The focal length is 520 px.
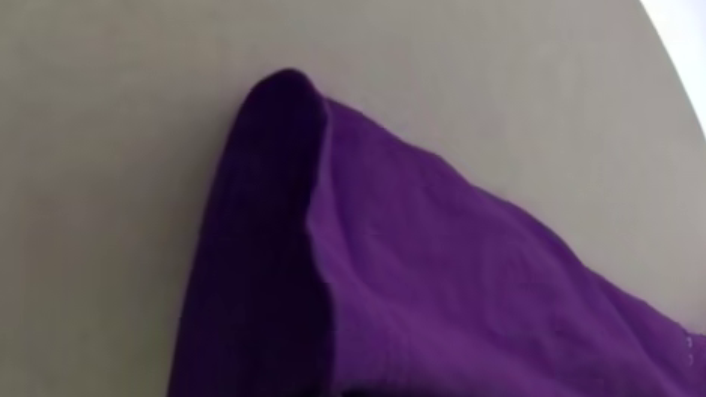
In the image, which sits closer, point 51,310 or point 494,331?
point 51,310

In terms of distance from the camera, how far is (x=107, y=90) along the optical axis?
0.483 feet

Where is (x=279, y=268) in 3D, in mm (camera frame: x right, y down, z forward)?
(-25, 24, 175)

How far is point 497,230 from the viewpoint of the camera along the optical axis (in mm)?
236

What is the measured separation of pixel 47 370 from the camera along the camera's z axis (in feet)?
0.453

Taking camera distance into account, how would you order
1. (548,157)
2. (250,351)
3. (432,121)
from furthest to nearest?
(548,157)
(432,121)
(250,351)

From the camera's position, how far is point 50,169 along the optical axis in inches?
5.44

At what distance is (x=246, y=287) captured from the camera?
0.170 m

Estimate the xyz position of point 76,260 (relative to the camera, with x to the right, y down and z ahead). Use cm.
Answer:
(-8.5, 1.7, 14.4)

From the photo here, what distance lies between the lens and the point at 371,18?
203mm

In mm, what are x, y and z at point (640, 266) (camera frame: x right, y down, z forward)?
(230, 48, 367)

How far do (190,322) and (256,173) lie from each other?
0.180ft

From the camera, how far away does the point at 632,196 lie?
13.71 inches

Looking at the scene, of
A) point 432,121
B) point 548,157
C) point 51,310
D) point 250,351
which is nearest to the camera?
point 51,310

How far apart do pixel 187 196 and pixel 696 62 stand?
1.673 ft

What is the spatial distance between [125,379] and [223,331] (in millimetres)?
38

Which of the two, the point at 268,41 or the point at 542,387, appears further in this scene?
the point at 542,387

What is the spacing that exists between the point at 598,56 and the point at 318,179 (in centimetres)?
23.4

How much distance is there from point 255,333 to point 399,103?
0.109m

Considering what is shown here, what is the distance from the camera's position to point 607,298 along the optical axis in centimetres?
30.9

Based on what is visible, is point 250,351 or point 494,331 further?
point 494,331

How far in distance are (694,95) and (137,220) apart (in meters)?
0.536

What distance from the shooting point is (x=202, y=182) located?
0.167 m
